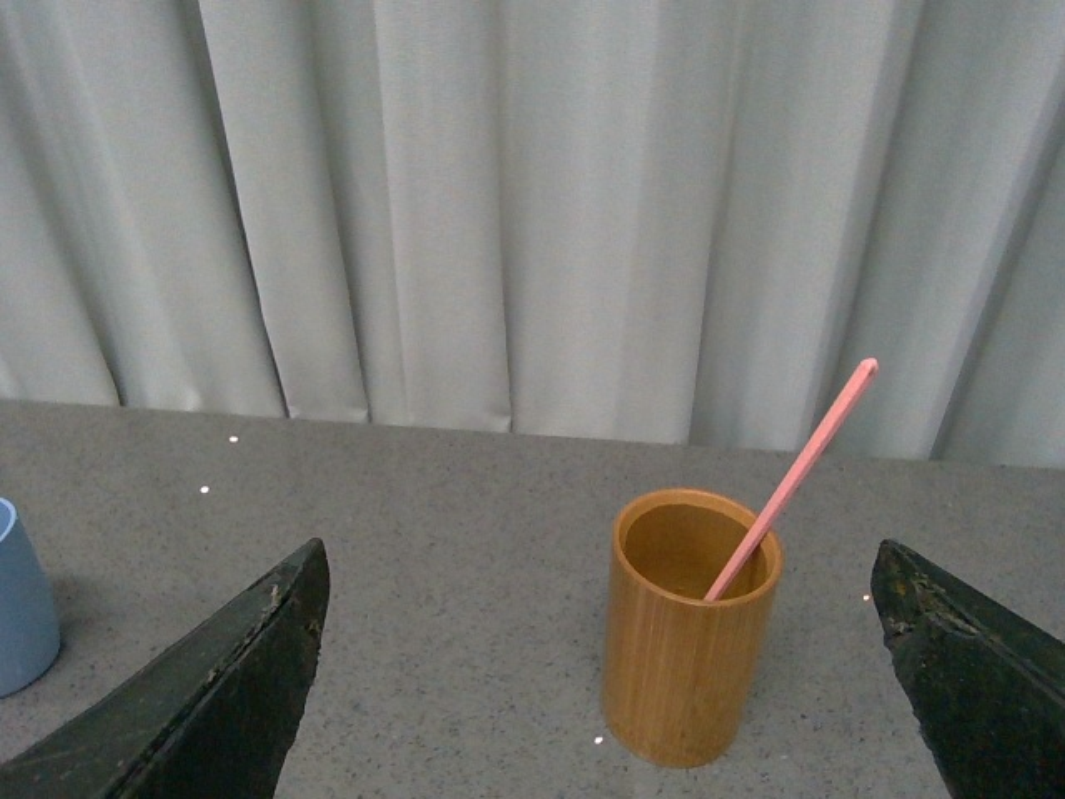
[request] Find the true width of the cup seen at (683, 653).
(A) 3.5 centimeters
(B) 7.5 centimeters
(C) 16.2 centimeters
[reply] (B) 7.5 centimeters
[request] Measure the cup seen at (683, 653) for me, longest side.
(A) 14.8 centimeters
(B) 7.3 centimeters
(C) 3.7 centimeters
[reply] (A) 14.8 centimeters
